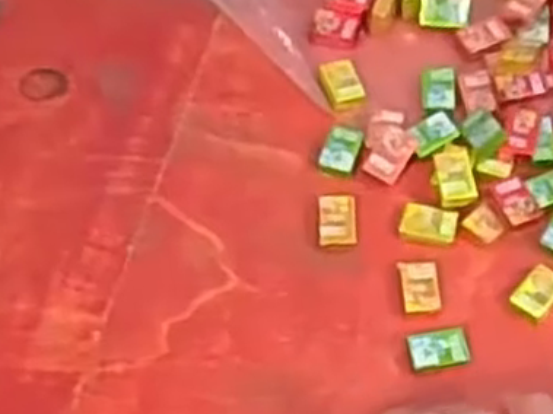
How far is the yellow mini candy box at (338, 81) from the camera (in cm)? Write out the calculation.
Opposite edges: (332, 60), (350, 106)
Real size ≈ 2.5 cm
Size in pixels = sqrt((350 - 332)^2 + (106 - 60)^2) = 49 px
Focal length ≈ 1010 px
Distance = focal length * real size / size in pixels = 1010 * 2.5 / 49 = 51.5 cm
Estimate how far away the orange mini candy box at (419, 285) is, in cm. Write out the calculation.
Opposite edges: (419, 261), (419, 315)
Real size ≈ 2.5 cm
Size in pixels = 315 - 261 = 54 px
Distance = focal length * real size / size in pixels = 1010 * 2.5 / 54 = 46.8 cm
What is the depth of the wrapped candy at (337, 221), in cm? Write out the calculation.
Opposite edges: (337, 194), (337, 247)
Real size ≈ 2.5 cm
Size in pixels = 247 - 194 = 53 px
Distance = focal length * real size / size in pixels = 1010 * 2.5 / 53 = 47.6 cm
